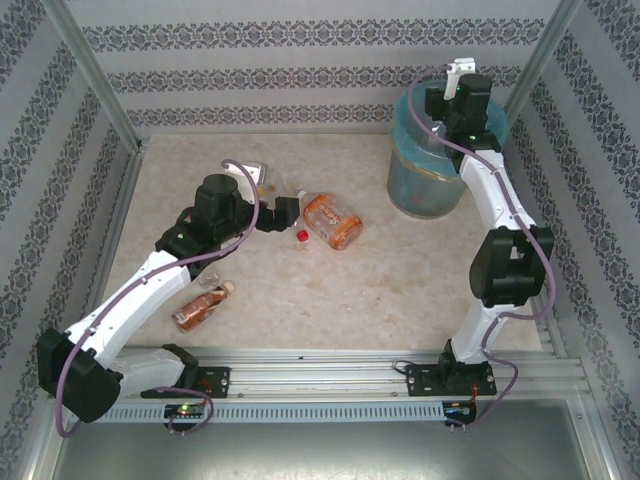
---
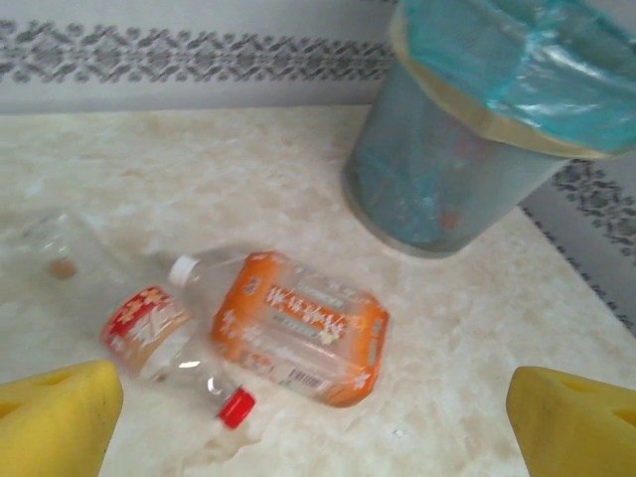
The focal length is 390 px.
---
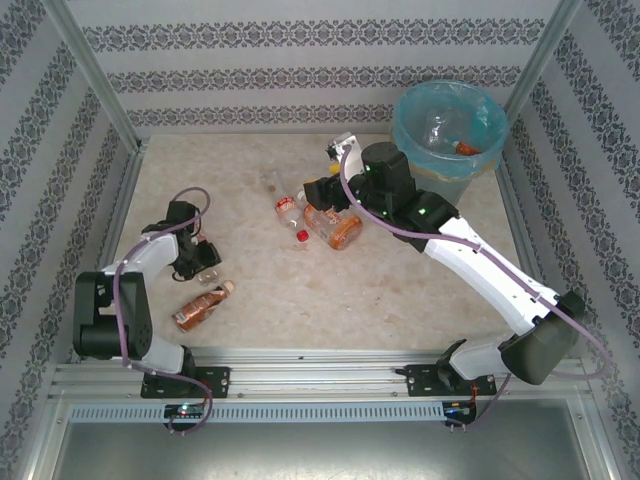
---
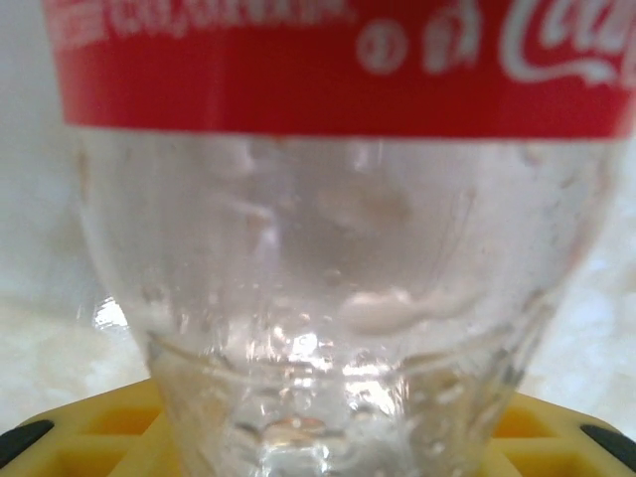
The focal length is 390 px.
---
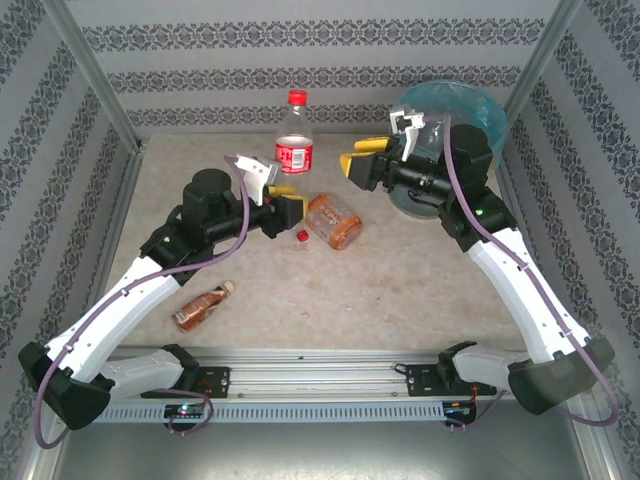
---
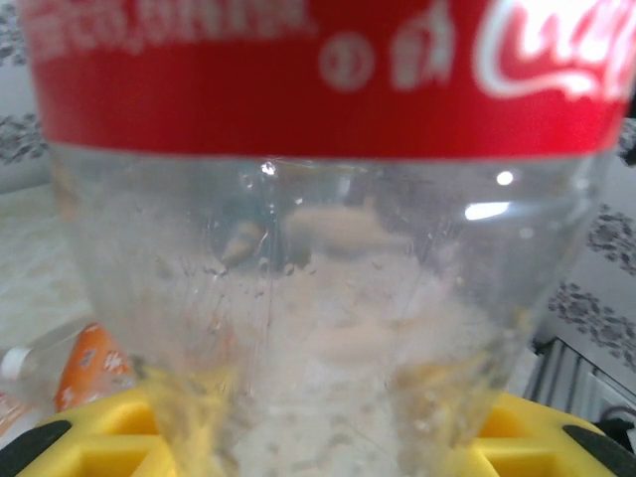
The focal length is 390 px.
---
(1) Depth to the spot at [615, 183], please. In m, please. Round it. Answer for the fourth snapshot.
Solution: Approx. 0.12 metres.
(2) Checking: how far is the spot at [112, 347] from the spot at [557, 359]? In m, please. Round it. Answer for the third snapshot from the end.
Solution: Approx. 0.14 metres.
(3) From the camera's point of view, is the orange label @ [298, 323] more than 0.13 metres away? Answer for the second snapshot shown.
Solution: Yes.
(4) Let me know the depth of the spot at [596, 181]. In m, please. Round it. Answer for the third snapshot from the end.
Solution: Approx. 0.12 metres.
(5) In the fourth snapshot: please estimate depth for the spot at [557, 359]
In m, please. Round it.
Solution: Approx. 0.13 metres.
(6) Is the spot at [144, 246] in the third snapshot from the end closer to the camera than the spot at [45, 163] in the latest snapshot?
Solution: Yes.
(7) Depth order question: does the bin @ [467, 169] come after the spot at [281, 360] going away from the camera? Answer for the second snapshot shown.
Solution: Yes.
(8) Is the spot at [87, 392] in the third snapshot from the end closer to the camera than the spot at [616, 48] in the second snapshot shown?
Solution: Yes.
